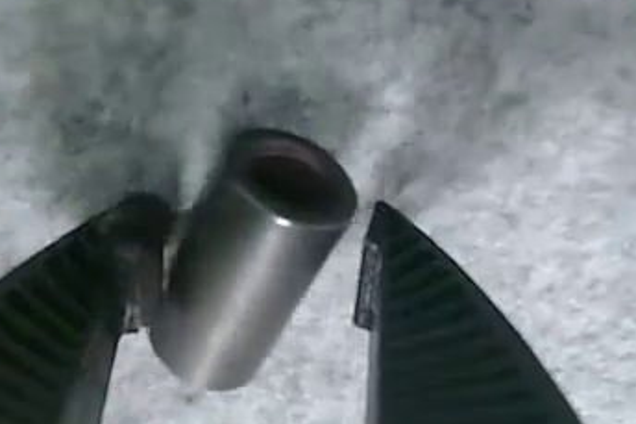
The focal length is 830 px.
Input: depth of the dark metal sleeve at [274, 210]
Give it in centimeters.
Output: That's 9.6 cm.
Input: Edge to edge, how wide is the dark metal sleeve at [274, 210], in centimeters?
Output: 1.7 cm or so.
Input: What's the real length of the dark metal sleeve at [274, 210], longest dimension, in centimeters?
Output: It comes to about 3.5 cm.
